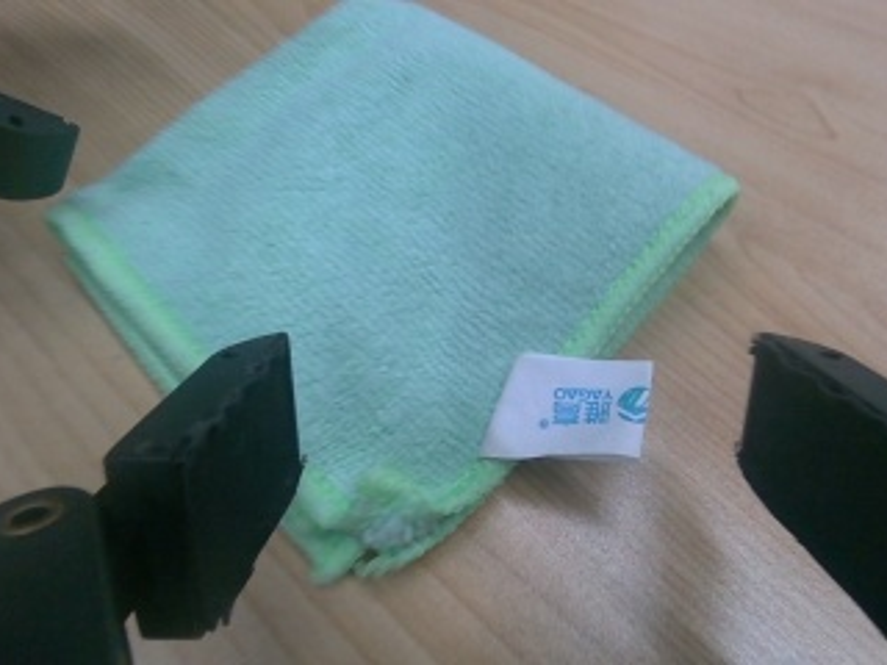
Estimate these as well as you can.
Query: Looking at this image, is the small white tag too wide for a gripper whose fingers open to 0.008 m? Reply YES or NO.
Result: YES
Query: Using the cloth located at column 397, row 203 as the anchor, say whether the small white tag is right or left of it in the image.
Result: right
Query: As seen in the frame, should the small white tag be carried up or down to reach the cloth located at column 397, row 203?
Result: up
